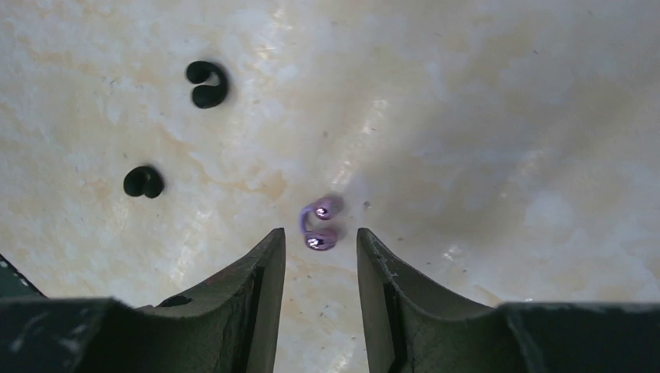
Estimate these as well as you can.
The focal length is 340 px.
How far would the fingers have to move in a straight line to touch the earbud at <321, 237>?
Roughly 46 millimeters.
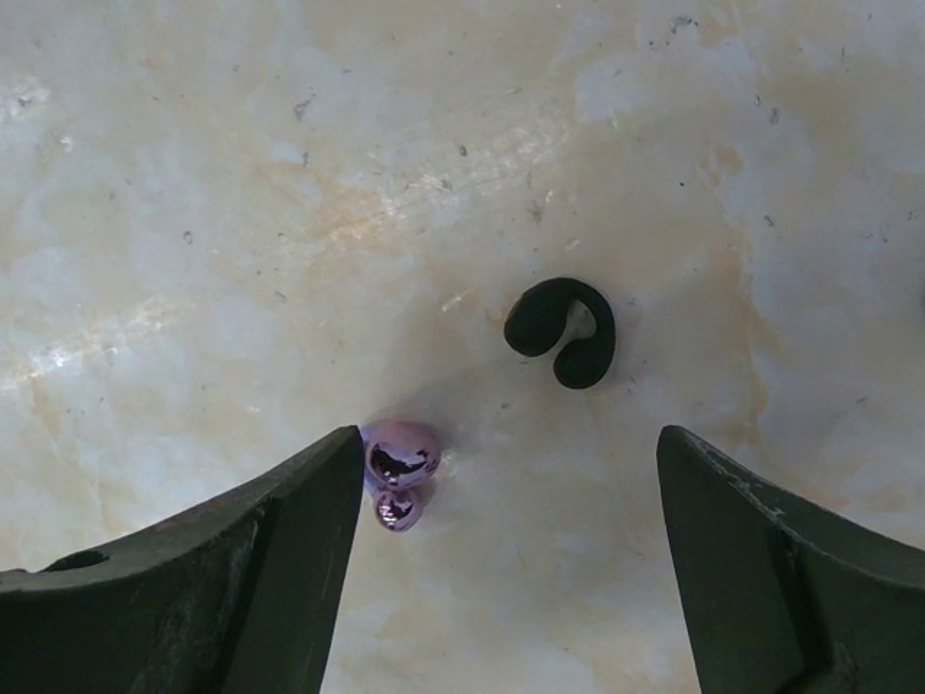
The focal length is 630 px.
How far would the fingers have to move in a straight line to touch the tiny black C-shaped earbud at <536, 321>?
Roughly 29 millimeters.
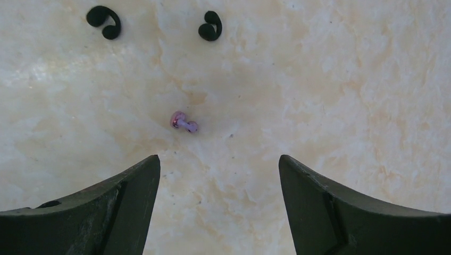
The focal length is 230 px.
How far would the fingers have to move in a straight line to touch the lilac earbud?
Roughly 90 millimeters.
